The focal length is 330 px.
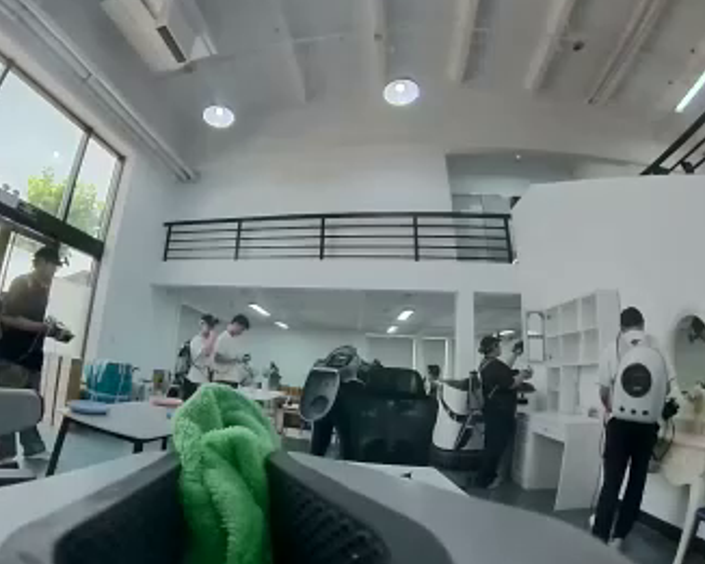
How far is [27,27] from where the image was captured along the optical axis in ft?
6.803

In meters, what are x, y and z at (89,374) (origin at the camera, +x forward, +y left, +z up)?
(3.040, 3.149, -1.190)

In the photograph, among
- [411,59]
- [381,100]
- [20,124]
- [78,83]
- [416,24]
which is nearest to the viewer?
[20,124]

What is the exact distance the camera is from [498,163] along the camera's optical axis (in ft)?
20.196

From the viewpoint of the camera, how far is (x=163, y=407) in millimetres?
1865

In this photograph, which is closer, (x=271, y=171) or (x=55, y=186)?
(x=55, y=186)

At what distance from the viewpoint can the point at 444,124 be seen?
5948mm

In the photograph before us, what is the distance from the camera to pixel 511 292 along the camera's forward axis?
200.28 inches

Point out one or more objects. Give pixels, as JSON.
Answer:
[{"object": "green cloth", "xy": [225, 547]}]

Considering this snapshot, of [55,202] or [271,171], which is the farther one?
[271,171]

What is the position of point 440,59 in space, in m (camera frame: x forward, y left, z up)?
(5.407, -1.759, 3.832)

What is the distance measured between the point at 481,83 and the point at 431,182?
2372 mm

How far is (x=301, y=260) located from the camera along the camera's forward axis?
5360 millimetres

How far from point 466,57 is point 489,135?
4.572 feet

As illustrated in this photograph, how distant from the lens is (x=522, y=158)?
6163mm

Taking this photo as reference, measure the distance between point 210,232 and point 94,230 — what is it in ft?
7.023

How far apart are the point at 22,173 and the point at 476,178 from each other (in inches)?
293.71

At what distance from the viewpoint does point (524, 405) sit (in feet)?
12.886
